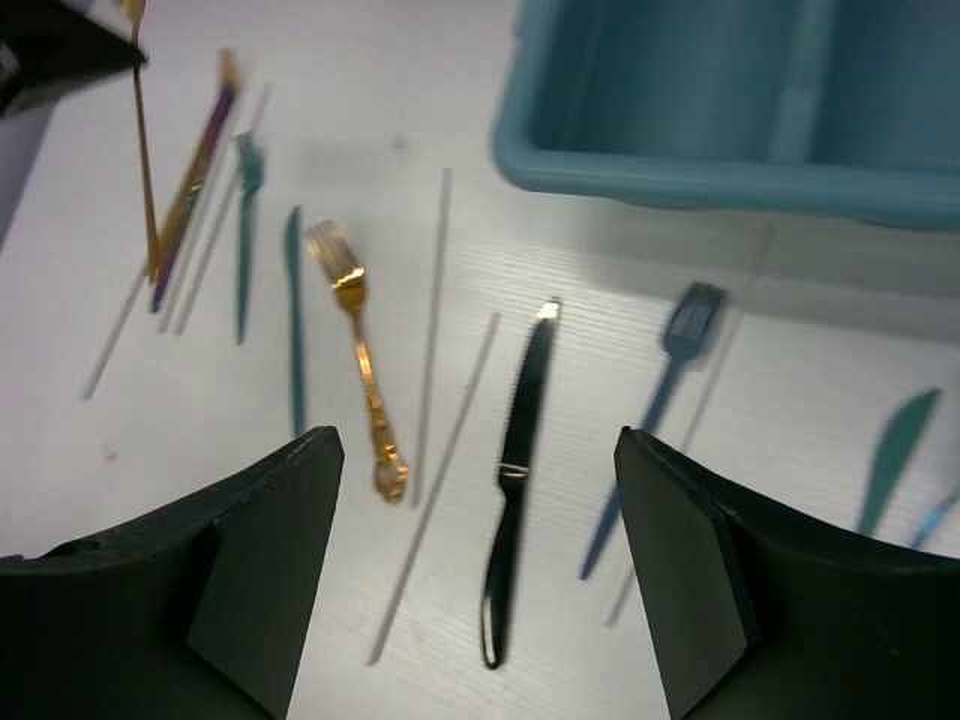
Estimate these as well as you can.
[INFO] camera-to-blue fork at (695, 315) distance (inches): 12.6
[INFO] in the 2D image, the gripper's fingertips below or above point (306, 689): above
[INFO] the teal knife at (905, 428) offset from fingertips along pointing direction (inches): 3.0
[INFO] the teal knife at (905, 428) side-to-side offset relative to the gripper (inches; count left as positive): -8.0
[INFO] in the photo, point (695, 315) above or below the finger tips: above
